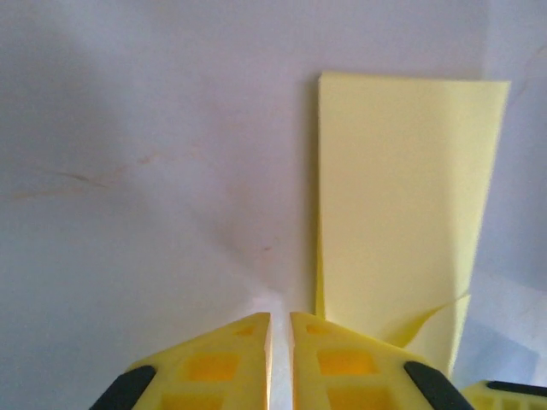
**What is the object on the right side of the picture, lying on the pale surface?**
It looks like a pad of yellow sticky notes.

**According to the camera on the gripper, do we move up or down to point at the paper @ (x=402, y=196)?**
Up

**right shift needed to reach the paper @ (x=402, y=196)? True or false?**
True

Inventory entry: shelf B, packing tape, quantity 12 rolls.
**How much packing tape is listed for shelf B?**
The entry lists 12 rolls of packing tape.

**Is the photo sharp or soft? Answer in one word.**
Soft

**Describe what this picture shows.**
A yellow pad of paper with a curled bottom corner lies on a pale, scuffed surface, with the yellow fingers of a gripper at the bottom edge.

